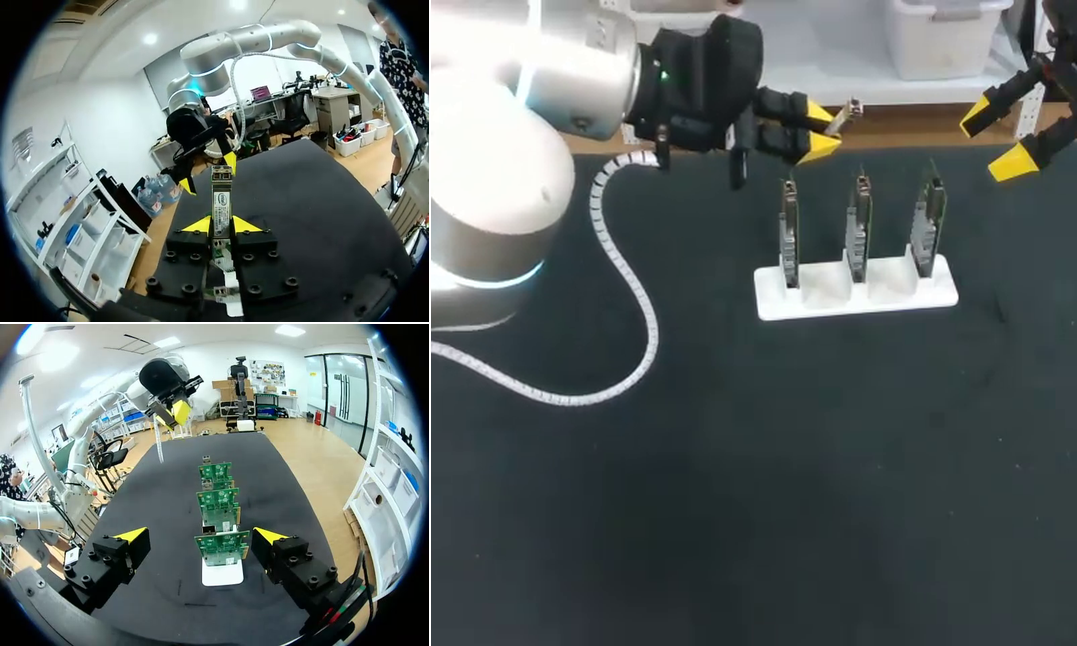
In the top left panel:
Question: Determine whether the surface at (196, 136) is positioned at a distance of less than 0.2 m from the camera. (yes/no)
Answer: No.

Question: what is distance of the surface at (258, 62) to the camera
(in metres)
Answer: 2.27 m.

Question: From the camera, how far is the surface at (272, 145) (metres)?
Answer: 2.32 m.

